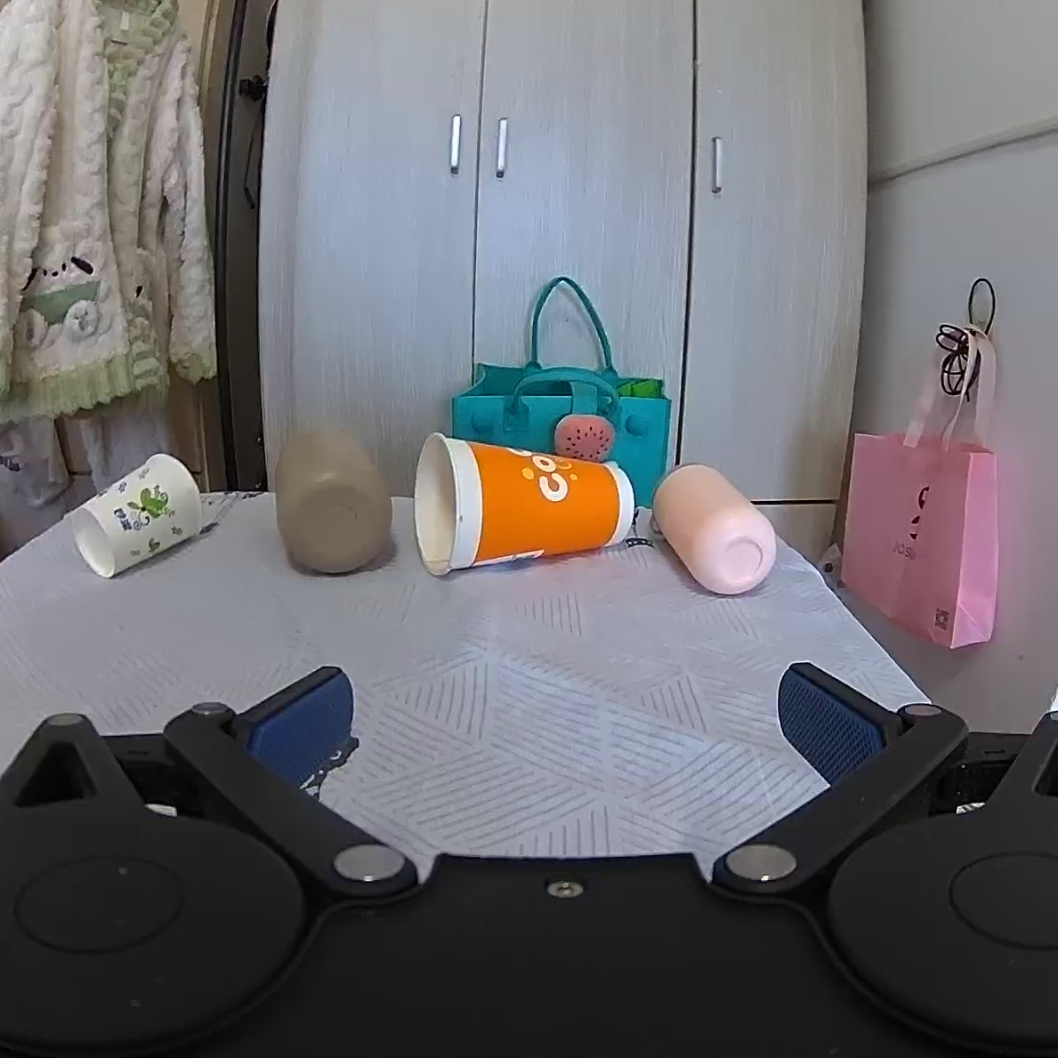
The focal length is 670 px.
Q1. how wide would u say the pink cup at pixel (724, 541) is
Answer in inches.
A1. 2.2 inches

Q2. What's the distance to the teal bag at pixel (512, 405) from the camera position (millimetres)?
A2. 873 millimetres

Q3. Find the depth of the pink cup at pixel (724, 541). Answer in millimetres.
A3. 400 millimetres

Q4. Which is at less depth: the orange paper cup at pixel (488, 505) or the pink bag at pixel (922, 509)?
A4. The orange paper cup

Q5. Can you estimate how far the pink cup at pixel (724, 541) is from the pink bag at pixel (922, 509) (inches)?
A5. 25.2 inches

